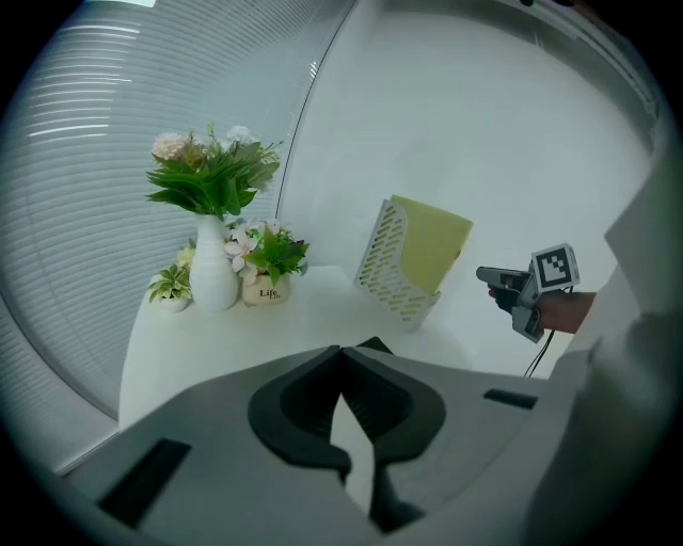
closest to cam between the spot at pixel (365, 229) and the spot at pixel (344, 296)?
spot at pixel (344, 296)

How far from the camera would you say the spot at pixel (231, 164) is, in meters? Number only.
0.193

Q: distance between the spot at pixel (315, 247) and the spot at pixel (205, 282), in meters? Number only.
0.744

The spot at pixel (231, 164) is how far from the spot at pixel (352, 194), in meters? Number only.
0.747

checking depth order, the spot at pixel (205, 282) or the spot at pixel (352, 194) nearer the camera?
spot at pixel (205, 282)

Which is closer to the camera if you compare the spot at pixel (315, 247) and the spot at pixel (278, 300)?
spot at pixel (278, 300)

